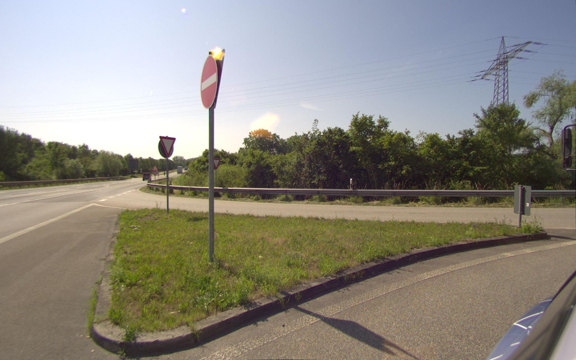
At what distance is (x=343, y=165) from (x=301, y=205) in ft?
30.8

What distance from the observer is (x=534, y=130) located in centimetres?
2870

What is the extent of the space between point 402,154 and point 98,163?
74171mm

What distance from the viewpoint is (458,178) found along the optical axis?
21.8 m

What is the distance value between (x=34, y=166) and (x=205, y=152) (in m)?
34.1

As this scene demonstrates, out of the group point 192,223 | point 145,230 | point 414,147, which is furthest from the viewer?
point 414,147

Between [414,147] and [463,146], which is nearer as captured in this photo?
[414,147]

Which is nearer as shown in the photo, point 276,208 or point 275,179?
point 276,208

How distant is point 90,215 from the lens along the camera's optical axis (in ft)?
36.8

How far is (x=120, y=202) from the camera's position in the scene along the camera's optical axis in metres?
16.4

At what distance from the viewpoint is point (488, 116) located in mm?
26958

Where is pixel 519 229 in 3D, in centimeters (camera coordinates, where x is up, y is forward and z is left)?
(-123, 717, -566)

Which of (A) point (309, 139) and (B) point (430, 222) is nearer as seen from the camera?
(B) point (430, 222)

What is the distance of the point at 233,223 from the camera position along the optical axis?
8387 mm

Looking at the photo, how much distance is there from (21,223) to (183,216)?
4984mm

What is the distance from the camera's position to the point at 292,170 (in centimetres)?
2496

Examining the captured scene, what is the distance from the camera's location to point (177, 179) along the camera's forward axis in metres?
55.3

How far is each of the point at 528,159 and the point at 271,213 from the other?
2587 cm

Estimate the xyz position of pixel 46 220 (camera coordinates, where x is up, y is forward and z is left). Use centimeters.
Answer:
(-140, 976, 777)

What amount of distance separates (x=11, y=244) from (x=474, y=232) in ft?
33.4

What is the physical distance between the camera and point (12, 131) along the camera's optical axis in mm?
56049

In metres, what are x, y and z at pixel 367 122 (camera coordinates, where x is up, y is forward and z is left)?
(3.75, 21.36, -5.96)

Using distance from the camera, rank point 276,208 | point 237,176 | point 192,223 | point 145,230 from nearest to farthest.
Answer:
1. point 145,230
2. point 192,223
3. point 276,208
4. point 237,176
